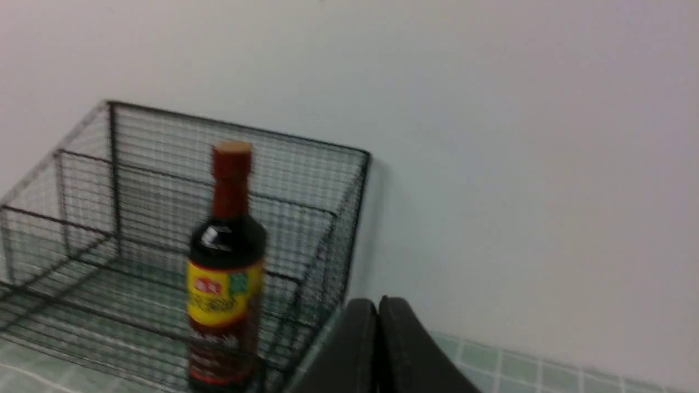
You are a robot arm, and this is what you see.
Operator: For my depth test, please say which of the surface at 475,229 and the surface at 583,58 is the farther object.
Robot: Probably the surface at 475,229.
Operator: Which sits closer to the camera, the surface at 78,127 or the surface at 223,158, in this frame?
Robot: That would be the surface at 223,158.
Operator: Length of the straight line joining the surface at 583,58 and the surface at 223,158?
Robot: My estimate is 35.2cm.
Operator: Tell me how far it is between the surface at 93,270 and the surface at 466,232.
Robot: Close to 53.9cm.
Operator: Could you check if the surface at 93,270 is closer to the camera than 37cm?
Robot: No
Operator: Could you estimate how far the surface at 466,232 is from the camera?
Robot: Approximately 59.4cm.
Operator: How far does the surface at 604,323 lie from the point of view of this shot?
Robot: Close to 58.0cm.
